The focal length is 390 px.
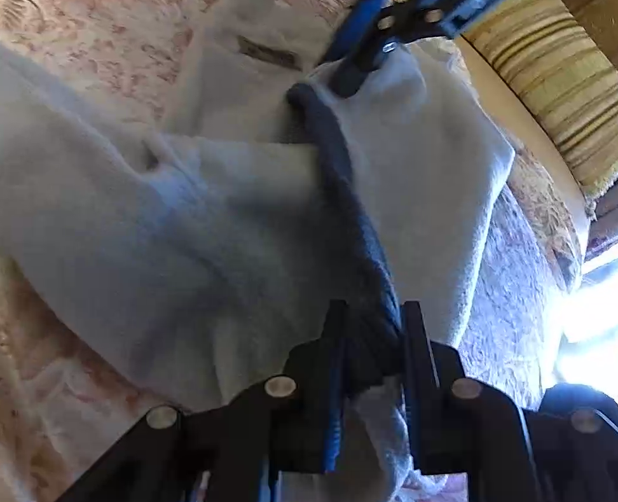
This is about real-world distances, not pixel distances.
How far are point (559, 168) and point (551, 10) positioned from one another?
45.4 centimetres

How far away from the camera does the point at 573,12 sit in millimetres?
885

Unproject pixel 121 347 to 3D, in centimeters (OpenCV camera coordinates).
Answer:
(-6.3, 3.3, 11.8)

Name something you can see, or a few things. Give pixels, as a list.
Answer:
- dark ribbed band (351, 200)

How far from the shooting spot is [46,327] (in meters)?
0.120

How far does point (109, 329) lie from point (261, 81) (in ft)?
0.576

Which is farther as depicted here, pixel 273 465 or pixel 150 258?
pixel 150 258

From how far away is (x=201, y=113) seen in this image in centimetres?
19.2

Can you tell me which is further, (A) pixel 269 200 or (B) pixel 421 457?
(A) pixel 269 200

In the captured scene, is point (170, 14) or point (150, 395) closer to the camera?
point (150, 395)

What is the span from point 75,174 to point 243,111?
0.115 m

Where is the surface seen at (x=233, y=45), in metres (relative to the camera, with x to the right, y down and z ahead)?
(-0.055, -0.135, 0.236)

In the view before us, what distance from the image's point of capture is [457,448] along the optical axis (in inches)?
2.47

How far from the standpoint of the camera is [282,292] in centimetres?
13.4

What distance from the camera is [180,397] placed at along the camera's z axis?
12.3cm

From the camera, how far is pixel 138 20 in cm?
20.1

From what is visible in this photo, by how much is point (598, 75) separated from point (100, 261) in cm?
100.6

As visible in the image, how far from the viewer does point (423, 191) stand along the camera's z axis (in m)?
0.185
